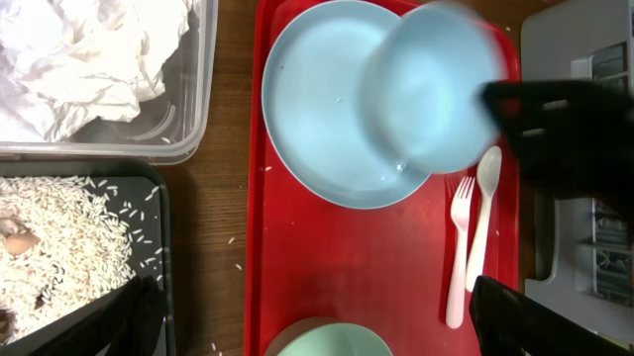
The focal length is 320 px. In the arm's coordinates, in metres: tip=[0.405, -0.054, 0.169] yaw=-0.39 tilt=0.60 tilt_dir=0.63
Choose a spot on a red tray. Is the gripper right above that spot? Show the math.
Red tray: pixel (349, 265)
Going straight down, the gripper lands at: (242, 229)
Gap right in the image ~ 0.098 m
Gap up in the image ~ -0.035 m
Image right, in the arm's axes = (cos(yaw), sin(yaw)) = (cos(-0.39), sin(-0.39)) = (0.925, -0.380)
Image up, in the arm's axes = (-sin(yaw), cos(yaw)) = (0.380, 0.925)
Move = gap right * image right + gap up * image up = 0.098 * (0.925, -0.380) + (-0.035) * (0.380, 0.925) = (0.077, -0.070) m
Target = tip + move = (0.405, -0.054) + (0.077, -0.070) = (0.482, -0.124) m
Distance to move = sqrt(0.077**2 + (-0.070)**2) = 0.104 m
Lined up (within 0.02 m)? 0.104 >= 0.02, so no
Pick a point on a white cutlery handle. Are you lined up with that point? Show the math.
White cutlery handle: pixel (478, 246)
Going straight down, the gripper lands at: (242, 229)
Gap right in the image ~ 0.246 m
Gap up in the image ~ -0.024 m
Image right, in the arm's axes = (cos(yaw), sin(yaw)) = (cos(-0.39), sin(-0.39)) = (0.925, -0.380)
Image up, in the arm's axes = (-sin(yaw), cos(yaw)) = (0.380, 0.925)
Move = gap right * image right + gap up * image up = 0.246 * (0.925, -0.380) + (-0.024) * (0.380, 0.925) = (0.218, -0.116) m
Target = tip + move = (0.405, -0.054) + (0.218, -0.116) = (0.623, -0.170) m
Distance to move = sqrt(0.218**2 + (-0.116)**2) = 0.247 m
Lined up (within 0.02 m)? 0.247 >= 0.02, so no
